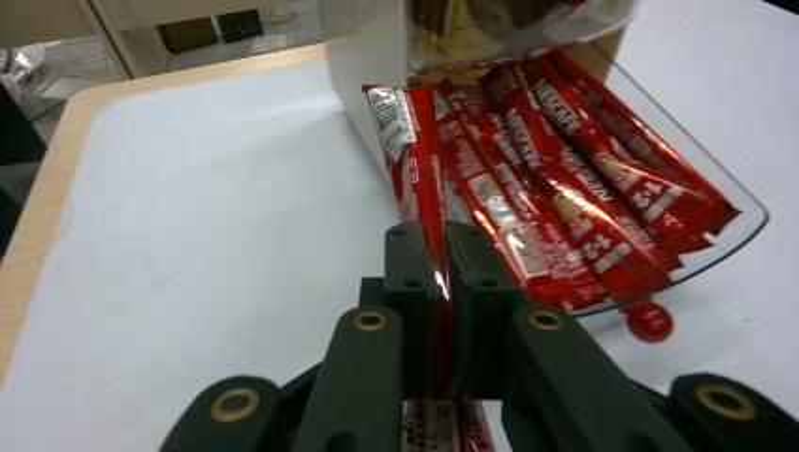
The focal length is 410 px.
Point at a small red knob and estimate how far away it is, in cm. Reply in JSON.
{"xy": [649, 321], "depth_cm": 16.8}
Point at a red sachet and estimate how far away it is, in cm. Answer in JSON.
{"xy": [415, 177], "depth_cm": 10.8}
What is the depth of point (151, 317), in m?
0.219
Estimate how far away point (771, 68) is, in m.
0.369
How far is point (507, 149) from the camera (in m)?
0.219
